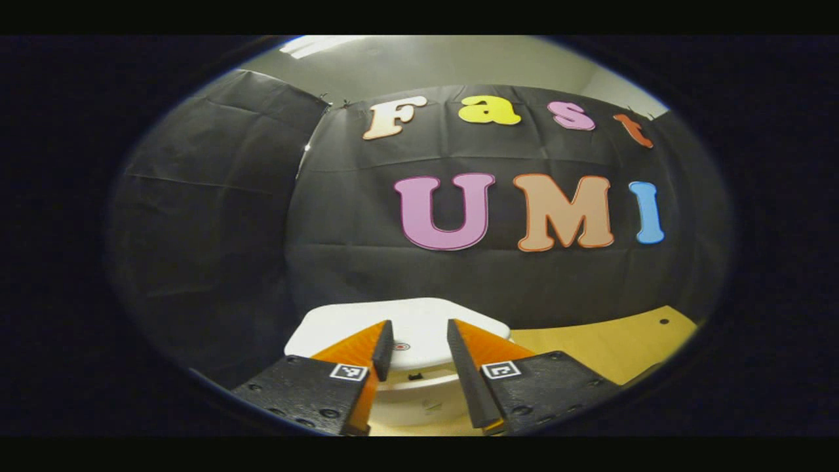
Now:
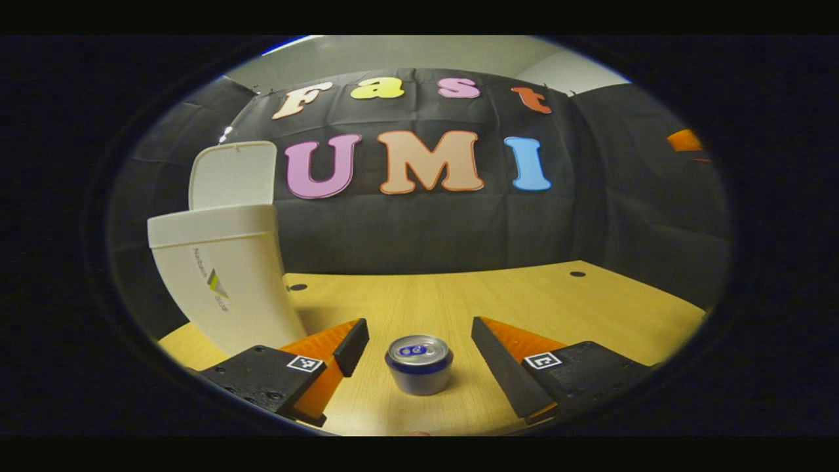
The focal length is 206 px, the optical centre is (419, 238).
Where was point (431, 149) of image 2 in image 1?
[570, 199]
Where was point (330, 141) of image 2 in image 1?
[455, 180]
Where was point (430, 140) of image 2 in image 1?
[567, 187]
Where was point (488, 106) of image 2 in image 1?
[608, 142]
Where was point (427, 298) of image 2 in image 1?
hidden
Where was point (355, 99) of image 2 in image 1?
[467, 122]
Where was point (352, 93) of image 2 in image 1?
[461, 114]
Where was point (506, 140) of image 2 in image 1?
[630, 186]
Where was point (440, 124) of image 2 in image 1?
[572, 165]
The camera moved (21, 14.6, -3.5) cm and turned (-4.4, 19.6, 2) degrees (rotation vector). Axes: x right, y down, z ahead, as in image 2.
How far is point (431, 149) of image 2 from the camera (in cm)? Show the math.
Match in image 1: (570, 199)
Lens distortion: too large to triangulate
Estimated depth ≈ 61.8 cm
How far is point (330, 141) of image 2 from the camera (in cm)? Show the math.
Match in image 1: (455, 180)
Lens distortion: too large to triangulate
Estimated depth ≈ 60.8 cm
